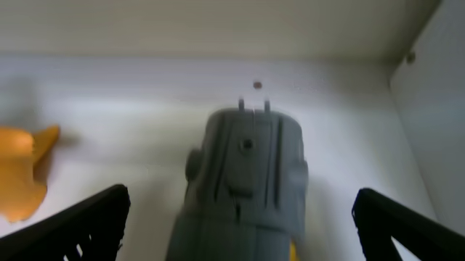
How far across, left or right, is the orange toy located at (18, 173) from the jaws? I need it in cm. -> Roughly 12.4 centimeters to the left for the orange toy located at (18, 173).
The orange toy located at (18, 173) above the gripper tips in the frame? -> Yes.
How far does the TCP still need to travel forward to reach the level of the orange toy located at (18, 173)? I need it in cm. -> That'd be 3.2 centimeters.
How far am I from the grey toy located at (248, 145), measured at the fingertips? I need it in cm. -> 3.3 centimeters in a straight line.
